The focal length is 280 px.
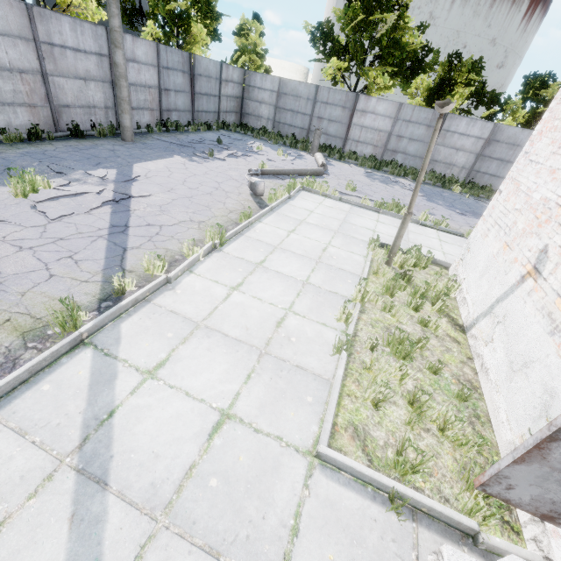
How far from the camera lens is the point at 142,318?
3.92 meters

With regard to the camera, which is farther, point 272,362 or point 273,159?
point 273,159

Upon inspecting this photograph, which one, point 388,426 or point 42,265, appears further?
point 42,265

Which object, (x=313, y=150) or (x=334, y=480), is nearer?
(x=334, y=480)

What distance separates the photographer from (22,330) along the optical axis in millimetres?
3406

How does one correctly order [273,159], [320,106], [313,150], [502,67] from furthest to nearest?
[502,67] → [320,106] → [313,150] → [273,159]

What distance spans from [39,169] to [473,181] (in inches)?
909

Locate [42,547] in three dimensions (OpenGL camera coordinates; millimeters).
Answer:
(-1689, -1894, -1990)

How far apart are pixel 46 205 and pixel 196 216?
311 cm

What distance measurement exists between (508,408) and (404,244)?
542 centimetres

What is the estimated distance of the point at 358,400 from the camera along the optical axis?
3.47 metres

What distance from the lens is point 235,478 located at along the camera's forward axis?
2551 mm

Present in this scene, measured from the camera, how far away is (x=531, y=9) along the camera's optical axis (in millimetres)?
60656

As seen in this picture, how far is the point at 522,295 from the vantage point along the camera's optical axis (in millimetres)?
3873

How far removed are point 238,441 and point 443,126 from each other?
22.2 metres

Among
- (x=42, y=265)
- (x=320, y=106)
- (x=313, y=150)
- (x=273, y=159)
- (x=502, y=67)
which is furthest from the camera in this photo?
(x=502, y=67)

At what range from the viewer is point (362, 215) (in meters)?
9.52

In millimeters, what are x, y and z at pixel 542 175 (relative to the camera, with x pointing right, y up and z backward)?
(4198, 1680, -4500)

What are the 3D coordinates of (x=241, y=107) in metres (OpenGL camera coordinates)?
(-3.08, 13.67, -22.16)

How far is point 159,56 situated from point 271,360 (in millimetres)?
16786

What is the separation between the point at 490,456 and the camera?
3.18 m

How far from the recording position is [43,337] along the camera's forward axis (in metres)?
3.38

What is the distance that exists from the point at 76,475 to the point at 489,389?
481 centimetres
